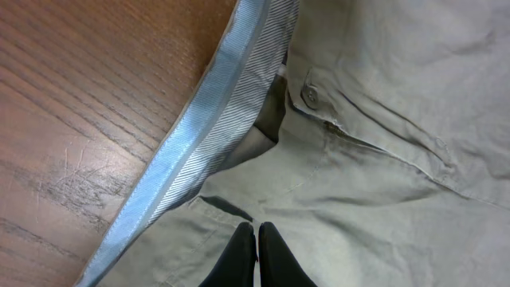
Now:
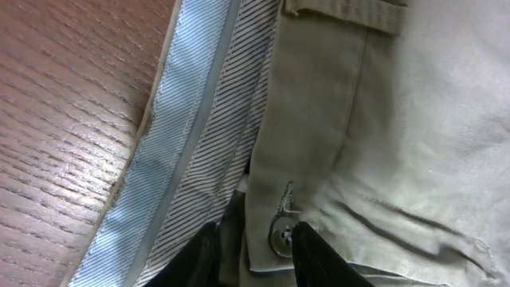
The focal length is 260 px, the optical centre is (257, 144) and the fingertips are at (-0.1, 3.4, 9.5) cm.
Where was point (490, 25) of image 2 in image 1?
out of view
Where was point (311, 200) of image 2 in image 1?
[322, 83]
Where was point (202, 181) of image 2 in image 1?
[257, 65]
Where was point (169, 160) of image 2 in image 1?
[239, 51]
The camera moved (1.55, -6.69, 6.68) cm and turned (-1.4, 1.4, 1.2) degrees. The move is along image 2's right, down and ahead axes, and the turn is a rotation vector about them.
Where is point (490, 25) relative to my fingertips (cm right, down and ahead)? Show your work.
In image 1: out of view, so can't triangulate
Estimated depth ≈ 11.7 cm
Right of the camera = (x − centre x) × depth ÷ focal length = (490 − 257) × 11.7 ÷ 260 = 10.5 cm
Down from the camera = (y − centre y) × depth ÷ focal length = (25 − 144) × 11.7 ÷ 260 = -5.4 cm
From the fingertips = (right, down, depth) − fingertips = (10.5, -5.4, 11.7) − (-0.1, 3.4, 9.5) = (10.6, -8.8, 2.2) cm
Between the fingers? no
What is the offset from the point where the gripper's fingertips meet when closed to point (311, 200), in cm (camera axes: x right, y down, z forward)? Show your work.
In image 1: (322, 83)
Lens distortion: small
Corrected for the turn = (322, 83) rotated by (1.4, -1.4, -1.2) degrees = (314, 75)
Parallax in y = 75 − 200 = -125 px
Pixels from centre = 75 − 144 = -69 px
Depth = (focal length × move down − pixels from centre × move ahead) ÷ parallax = (260 × (-6.69) − (-69) × 6.68) ÷ (-125) = (-1739.4 − (-460.92)) ÷ (-125) = -1278.48 ÷ (-125) = 10.2 cm
Right of the camera = (x − centre x) × depth ÷ focal length = (311 − 257) × 10.2 ÷ 260 = 2.1 cm
Down from the camera = (y − centre y) × depth ÷ focal length = (200 − 144) × 10.2 ÷ 260 = 2.2 cm
From the fingertips = (right, down, depth) − fingertips = (2.1, 2.2, 10.2) − (-0.1, 3.4, 9.5) = (2.2, -1.2, 0.7) cm
Between the fingers? maybe
